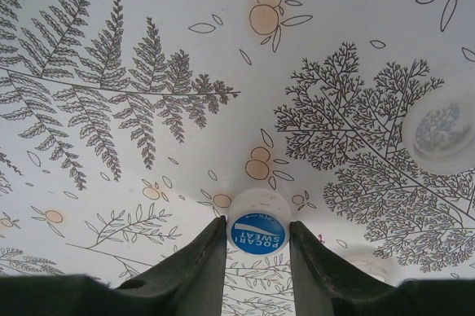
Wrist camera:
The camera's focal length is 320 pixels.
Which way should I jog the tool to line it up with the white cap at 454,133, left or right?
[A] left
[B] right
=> B
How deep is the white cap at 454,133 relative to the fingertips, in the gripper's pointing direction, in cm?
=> 1.8 cm
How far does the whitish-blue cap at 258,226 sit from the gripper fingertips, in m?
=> 0.012 m
